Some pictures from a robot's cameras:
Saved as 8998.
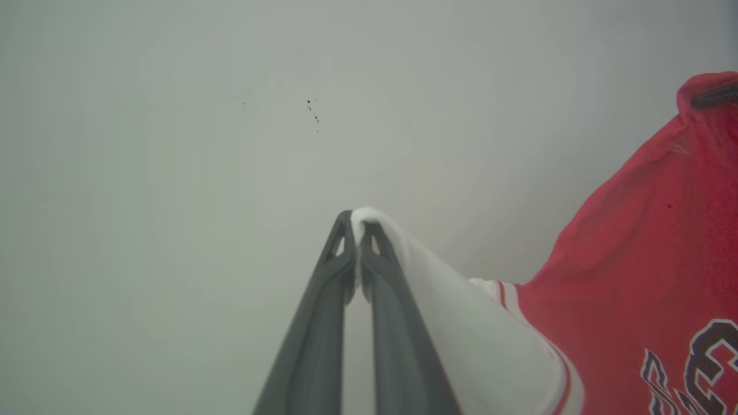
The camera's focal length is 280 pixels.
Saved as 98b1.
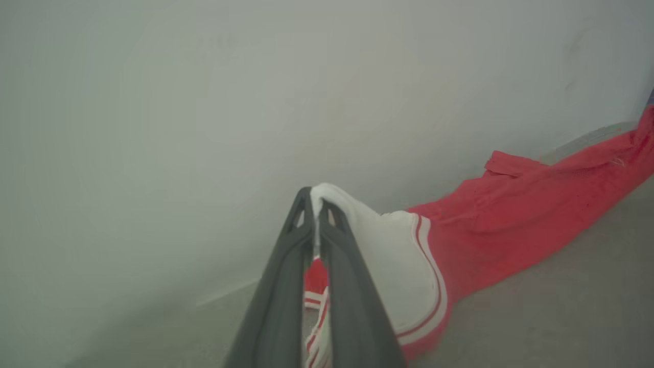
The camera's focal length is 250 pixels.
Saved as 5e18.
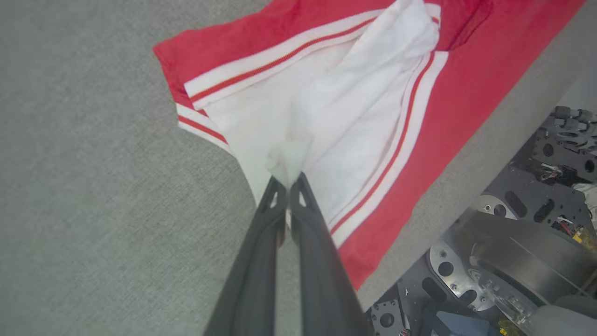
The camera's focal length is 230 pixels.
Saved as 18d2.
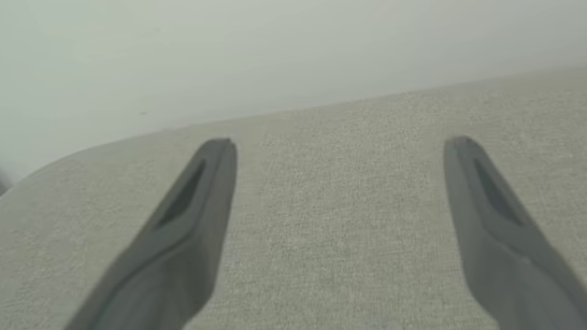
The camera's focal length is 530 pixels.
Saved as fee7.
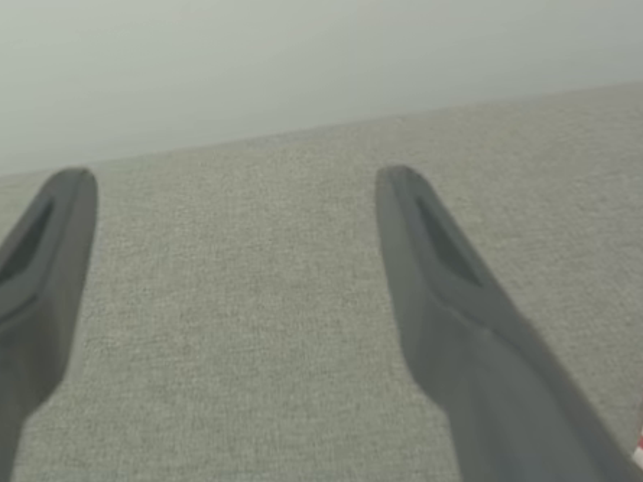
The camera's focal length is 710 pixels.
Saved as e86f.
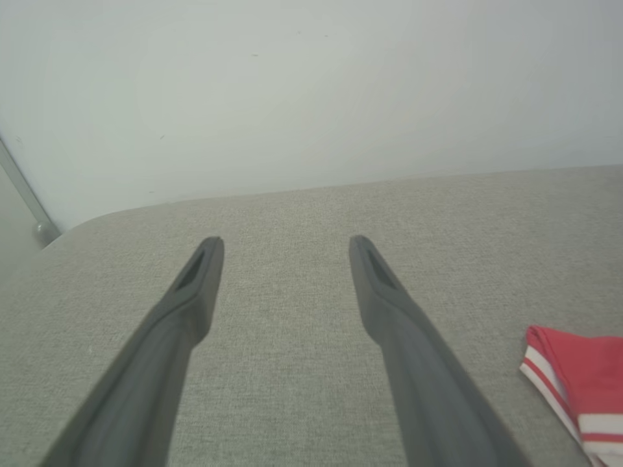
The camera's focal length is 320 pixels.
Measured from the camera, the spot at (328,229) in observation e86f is thirty-four centimetres away.
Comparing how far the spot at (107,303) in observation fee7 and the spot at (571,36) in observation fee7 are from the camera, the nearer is the spot at (107,303) in observation fee7.
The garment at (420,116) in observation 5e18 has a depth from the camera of seventeen centimetres.
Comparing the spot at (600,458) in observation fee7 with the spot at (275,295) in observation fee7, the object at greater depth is the spot at (275,295) in observation fee7.
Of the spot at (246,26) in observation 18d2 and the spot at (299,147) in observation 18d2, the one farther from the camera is the spot at (246,26) in observation 18d2.
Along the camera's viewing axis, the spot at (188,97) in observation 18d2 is seventy-four centimetres out.
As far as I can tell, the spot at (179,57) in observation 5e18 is sixteen centimetres from the camera.
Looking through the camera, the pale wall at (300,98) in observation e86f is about fifty-five centimetres away.
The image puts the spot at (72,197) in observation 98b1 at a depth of thirty-seven centimetres.
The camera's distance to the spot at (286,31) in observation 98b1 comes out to thirty-four centimetres.
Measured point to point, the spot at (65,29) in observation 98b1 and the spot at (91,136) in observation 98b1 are thirteen centimetres apart.
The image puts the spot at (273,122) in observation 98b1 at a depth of thirty-nine centimetres.
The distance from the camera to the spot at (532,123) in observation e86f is fifty-seven centimetres.
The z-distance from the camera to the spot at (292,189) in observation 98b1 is forty-five centimetres.
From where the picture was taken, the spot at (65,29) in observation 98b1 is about twenty-eight centimetres away.
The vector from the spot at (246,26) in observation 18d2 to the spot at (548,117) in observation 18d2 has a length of forty-two centimetres.
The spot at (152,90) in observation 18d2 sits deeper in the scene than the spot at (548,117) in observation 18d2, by thirty-nine centimetres.
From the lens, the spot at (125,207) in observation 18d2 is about forty-one centimetres away.
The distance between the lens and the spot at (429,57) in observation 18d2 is sixty-four centimetres.
